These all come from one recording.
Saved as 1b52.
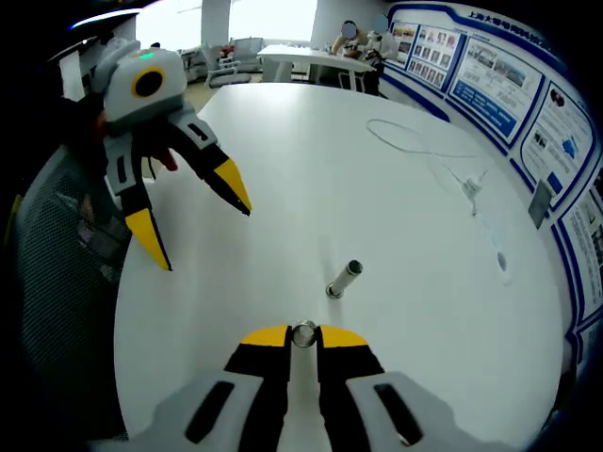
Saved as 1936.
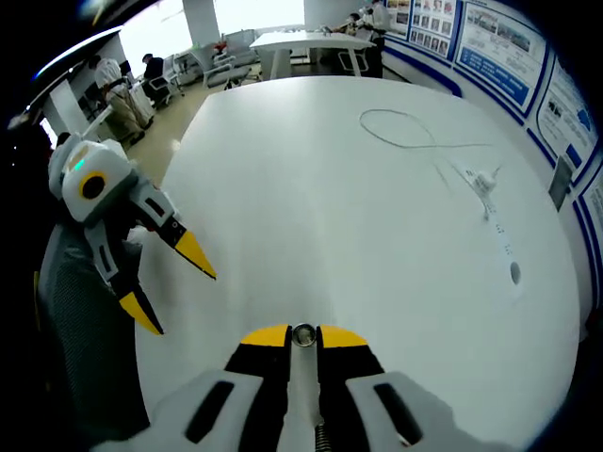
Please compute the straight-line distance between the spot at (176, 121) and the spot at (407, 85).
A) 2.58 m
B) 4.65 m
A) 2.58 m
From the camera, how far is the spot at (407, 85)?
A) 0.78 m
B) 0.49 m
B) 0.49 m
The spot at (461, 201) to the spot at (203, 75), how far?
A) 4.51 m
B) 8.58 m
A) 4.51 m
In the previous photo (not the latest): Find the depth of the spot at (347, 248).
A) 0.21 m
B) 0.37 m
A) 0.21 m
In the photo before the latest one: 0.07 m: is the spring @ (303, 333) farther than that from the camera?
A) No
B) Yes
B) Yes
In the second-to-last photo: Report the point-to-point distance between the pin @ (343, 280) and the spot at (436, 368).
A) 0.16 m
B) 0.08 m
A) 0.16 m
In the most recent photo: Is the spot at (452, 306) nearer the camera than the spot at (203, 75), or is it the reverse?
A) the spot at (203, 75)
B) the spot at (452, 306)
B) the spot at (452, 306)
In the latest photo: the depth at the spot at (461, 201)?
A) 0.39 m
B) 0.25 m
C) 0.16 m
B) 0.25 m
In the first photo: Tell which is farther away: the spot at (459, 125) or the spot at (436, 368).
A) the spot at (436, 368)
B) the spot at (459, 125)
B) the spot at (459, 125)
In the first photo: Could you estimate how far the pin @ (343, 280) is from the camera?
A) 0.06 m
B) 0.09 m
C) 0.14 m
C) 0.14 m
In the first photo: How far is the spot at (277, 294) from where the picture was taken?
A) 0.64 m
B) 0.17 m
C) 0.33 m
B) 0.17 m
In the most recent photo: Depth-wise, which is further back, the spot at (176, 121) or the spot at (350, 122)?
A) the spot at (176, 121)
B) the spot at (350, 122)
A) the spot at (176, 121)
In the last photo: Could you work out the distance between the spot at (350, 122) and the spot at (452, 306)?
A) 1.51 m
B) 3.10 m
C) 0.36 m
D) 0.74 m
C) 0.36 m
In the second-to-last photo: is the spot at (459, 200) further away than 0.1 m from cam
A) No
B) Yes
B) Yes
